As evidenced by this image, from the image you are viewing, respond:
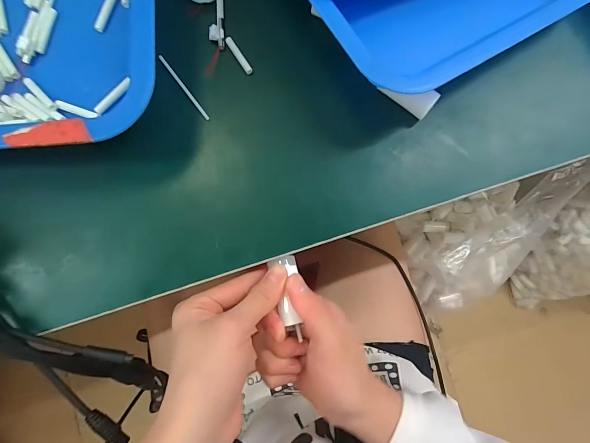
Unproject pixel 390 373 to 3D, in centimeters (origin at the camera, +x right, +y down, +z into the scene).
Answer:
(11.0, 17.4, 37.9)

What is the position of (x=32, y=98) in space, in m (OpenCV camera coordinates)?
(-0.172, -0.080, 0.217)

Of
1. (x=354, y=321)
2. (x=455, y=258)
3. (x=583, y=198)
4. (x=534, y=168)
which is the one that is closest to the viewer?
(x=534, y=168)

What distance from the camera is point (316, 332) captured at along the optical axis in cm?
21.8

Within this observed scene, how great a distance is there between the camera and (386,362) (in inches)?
15.26

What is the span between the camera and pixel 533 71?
0.827 feet

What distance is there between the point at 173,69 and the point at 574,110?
0.997 feet

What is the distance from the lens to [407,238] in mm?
592

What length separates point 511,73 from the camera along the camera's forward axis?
0.250 metres

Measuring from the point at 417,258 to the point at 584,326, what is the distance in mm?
782

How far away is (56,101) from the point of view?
0.707ft

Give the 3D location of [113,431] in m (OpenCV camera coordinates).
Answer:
(-0.127, 0.147, 0.231)

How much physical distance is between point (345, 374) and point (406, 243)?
416mm

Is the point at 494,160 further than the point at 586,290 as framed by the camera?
No

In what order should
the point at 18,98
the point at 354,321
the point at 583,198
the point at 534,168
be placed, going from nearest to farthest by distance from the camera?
the point at 18,98
the point at 534,168
the point at 354,321
the point at 583,198

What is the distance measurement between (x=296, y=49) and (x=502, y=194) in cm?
51.1

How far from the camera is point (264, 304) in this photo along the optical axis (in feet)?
0.705

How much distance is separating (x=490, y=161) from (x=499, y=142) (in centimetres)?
1.9

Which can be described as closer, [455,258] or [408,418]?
[408,418]

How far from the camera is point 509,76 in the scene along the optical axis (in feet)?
0.818

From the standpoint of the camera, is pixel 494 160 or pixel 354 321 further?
pixel 354 321

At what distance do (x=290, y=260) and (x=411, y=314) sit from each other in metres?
0.279

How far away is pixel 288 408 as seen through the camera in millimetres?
317
